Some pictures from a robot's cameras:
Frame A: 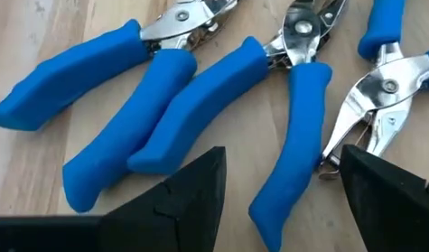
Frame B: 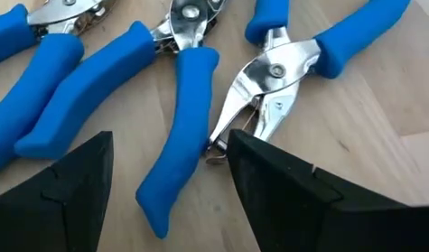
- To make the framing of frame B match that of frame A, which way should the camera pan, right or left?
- left
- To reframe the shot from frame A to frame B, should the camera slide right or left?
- right
